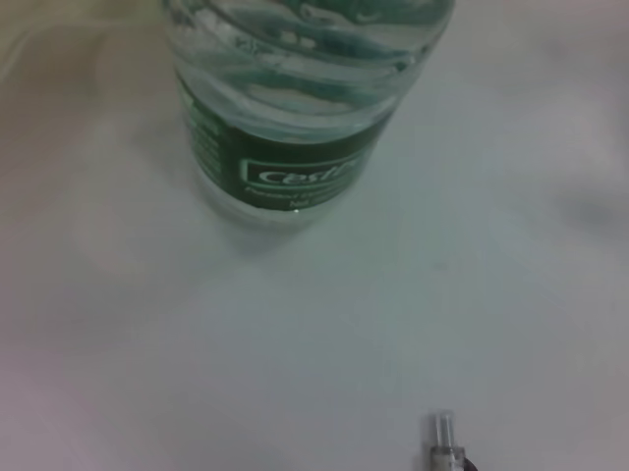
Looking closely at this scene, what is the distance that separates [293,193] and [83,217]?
0.271 feet

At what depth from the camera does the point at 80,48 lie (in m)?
0.222

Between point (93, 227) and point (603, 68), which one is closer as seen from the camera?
point (93, 227)

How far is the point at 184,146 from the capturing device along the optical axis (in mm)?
217

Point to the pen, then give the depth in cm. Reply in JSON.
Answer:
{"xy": [442, 438], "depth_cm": 20.0}

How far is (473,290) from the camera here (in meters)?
0.214

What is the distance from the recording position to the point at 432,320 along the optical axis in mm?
210

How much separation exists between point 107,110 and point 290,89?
0.126 m

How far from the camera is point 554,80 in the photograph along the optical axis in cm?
23.8

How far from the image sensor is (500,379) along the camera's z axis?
8.15 inches

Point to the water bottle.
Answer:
(296, 98)

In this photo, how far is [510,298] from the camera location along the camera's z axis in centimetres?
21.4

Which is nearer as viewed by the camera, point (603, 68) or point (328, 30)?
point (328, 30)

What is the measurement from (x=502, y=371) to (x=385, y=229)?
0.208 ft

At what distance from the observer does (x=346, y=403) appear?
200 millimetres

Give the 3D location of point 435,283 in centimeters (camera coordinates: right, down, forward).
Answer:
(4.5, 1.6, 21.3)

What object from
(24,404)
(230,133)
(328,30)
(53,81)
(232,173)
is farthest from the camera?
(53,81)

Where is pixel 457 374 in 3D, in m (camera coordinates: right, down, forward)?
(0.051, 0.047, 0.206)

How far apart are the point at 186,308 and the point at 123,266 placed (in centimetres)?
2.6
